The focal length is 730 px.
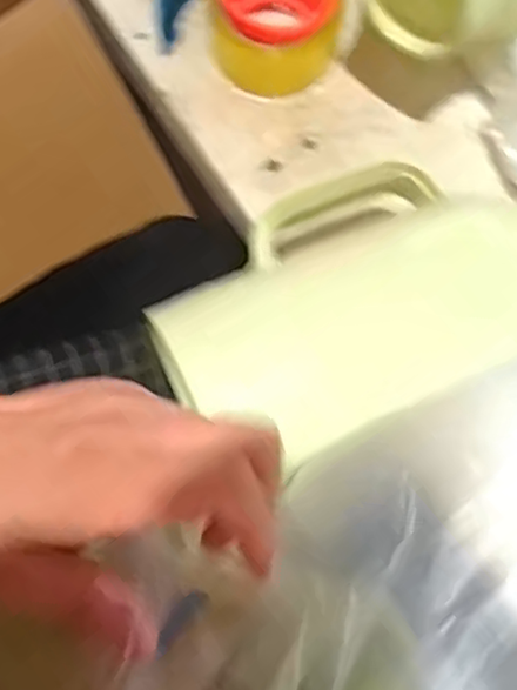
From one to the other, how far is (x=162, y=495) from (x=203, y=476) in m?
0.01

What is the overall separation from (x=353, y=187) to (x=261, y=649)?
295 mm

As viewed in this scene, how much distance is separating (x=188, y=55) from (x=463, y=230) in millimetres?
280

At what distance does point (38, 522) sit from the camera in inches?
8.98

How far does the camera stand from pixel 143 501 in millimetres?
227

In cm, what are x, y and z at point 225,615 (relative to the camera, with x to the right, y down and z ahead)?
(-1.2, 9.2, 24.5)

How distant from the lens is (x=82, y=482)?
0.749ft

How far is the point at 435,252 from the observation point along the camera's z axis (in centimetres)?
38.8

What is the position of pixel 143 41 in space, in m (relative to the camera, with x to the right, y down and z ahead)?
(-0.088, -0.228, 0.560)

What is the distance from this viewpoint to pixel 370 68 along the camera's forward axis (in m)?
0.64

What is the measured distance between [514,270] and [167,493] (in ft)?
0.77

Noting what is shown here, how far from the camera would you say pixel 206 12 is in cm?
55.1

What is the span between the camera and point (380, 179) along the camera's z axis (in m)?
0.44

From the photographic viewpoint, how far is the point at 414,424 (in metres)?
0.29

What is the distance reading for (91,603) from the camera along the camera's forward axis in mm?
222

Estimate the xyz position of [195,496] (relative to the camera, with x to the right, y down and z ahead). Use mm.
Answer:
(-20, 48, 229)
